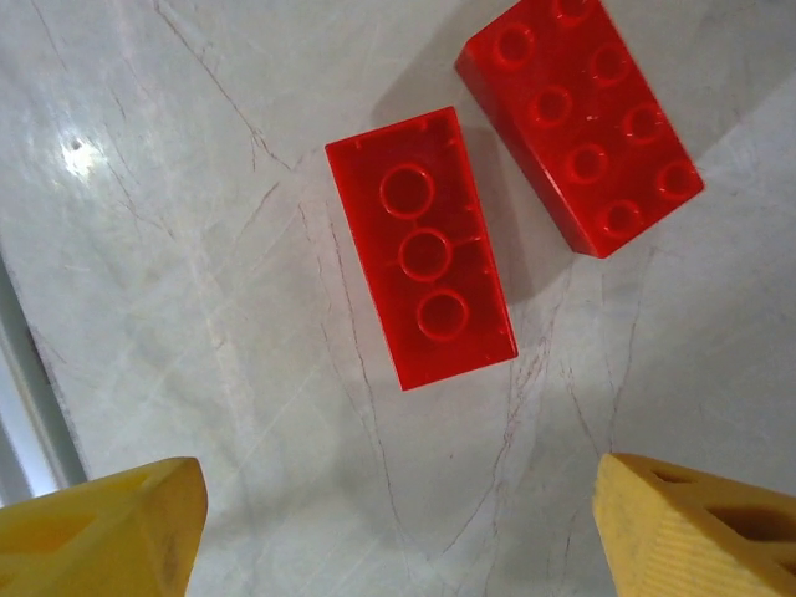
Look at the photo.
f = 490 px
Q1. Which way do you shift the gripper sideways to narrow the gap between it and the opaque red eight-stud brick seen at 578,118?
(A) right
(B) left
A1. A

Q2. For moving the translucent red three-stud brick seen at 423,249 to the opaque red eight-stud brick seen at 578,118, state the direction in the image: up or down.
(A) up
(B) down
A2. A

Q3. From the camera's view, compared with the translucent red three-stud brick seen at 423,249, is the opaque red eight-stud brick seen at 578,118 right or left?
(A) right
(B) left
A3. A

